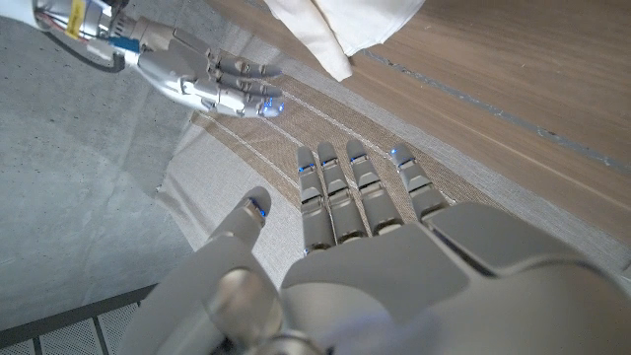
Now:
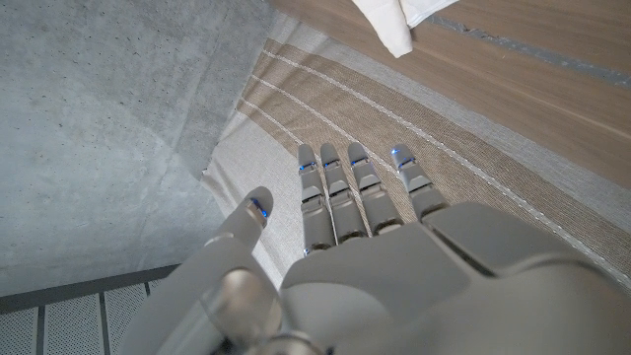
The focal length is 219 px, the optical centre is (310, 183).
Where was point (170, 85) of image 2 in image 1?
[112, 99]
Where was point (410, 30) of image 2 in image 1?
[348, 57]
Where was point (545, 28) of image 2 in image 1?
[443, 71]
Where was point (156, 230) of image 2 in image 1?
[104, 256]
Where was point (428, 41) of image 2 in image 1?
[364, 68]
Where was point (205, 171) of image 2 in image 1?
[160, 187]
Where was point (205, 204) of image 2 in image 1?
[162, 222]
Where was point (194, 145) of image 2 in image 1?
[145, 161]
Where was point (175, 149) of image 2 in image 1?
[123, 167]
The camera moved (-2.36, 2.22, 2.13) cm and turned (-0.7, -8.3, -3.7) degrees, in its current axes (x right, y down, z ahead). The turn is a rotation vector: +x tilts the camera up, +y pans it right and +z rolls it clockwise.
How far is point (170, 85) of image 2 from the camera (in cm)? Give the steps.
In image 1: (112, 99)
Lens distortion: small, but non-square pixels can throw off triangulation
Depth ≈ 86.4 cm
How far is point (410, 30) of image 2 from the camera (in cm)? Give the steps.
In image 1: (348, 57)
Lens distortion: small, but non-square pixels can throw off triangulation
Depth ≈ 36.0 cm
